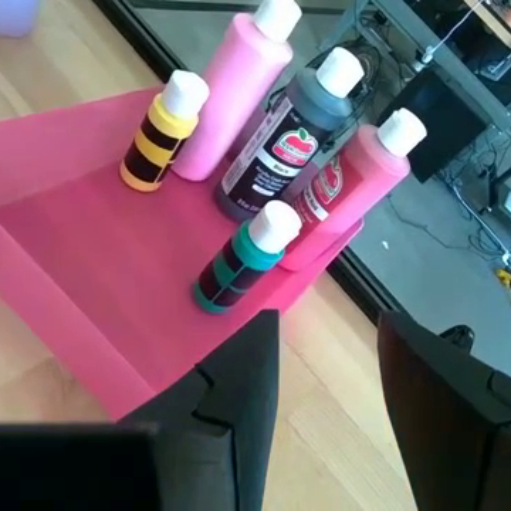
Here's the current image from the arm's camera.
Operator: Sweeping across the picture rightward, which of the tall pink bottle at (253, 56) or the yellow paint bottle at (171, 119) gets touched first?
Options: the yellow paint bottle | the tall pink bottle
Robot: the yellow paint bottle
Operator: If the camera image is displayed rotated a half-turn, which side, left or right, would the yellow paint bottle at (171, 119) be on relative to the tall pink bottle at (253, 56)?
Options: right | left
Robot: right
